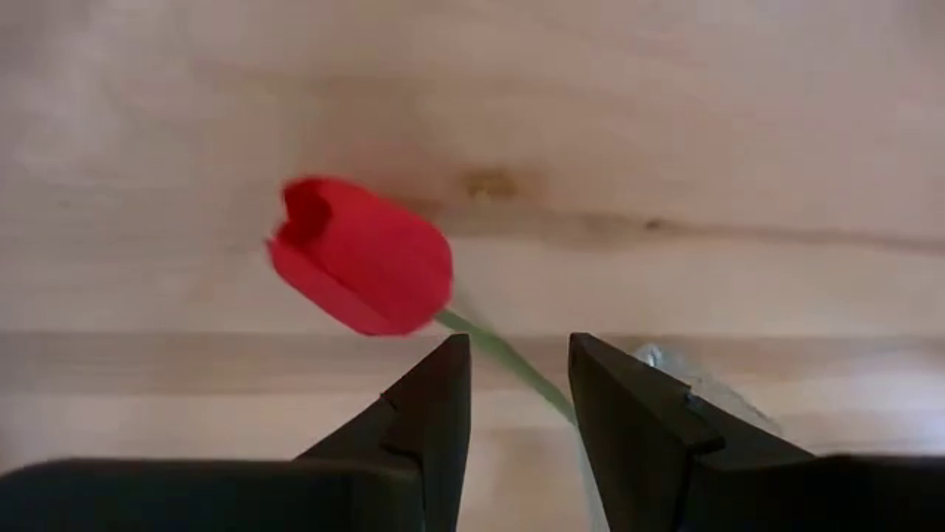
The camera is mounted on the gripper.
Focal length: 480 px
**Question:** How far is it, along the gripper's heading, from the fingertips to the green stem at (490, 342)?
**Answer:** 55 millimeters

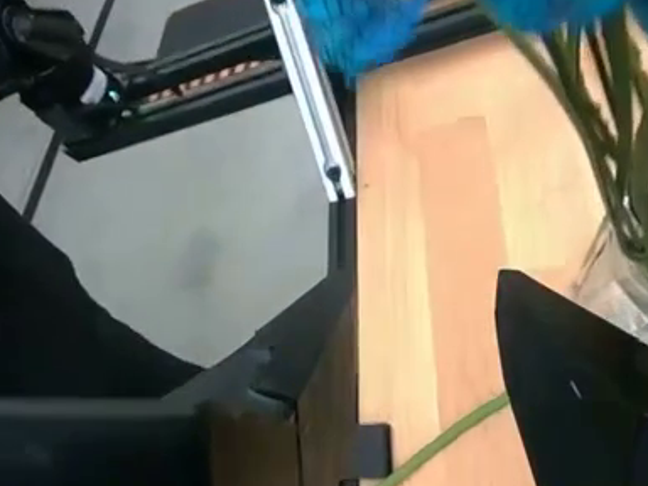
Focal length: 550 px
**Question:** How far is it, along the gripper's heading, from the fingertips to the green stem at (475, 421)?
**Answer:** 115 millimeters

